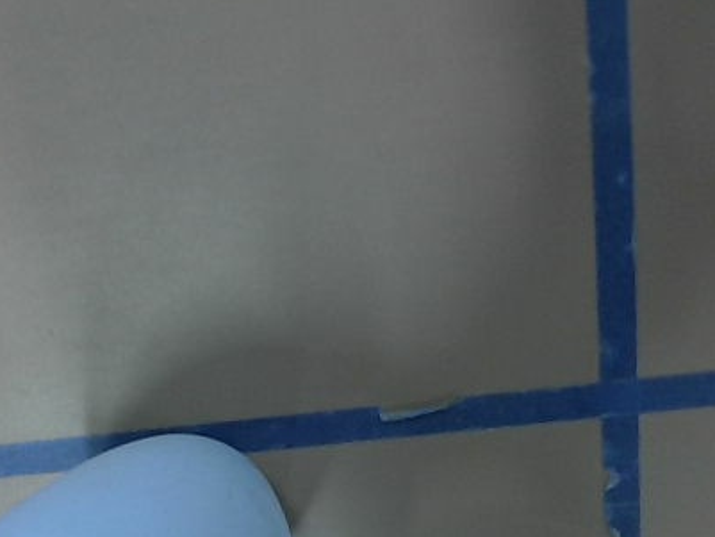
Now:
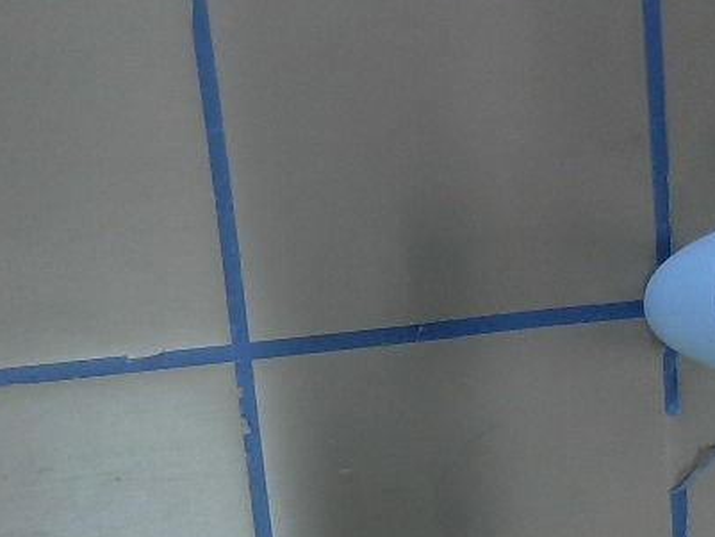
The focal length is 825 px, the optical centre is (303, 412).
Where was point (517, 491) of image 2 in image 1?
out of view
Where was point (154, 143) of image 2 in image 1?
out of view
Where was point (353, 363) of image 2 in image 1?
out of view
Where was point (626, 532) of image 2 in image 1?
out of view
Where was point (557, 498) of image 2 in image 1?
out of view
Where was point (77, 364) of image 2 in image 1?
[289, 425]
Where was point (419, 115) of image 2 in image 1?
out of view
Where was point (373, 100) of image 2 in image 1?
out of view
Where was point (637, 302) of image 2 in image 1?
out of view
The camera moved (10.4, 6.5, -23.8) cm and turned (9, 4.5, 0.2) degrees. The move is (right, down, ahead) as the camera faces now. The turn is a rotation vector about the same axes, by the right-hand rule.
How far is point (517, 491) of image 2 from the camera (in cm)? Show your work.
Same point in image 1: out of view, so can't triangulate
Depth by eye ≈ 47.2 cm
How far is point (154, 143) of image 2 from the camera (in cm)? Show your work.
Same point in image 1: out of view, so can't triangulate
Depth by eye ≈ 44.3 cm
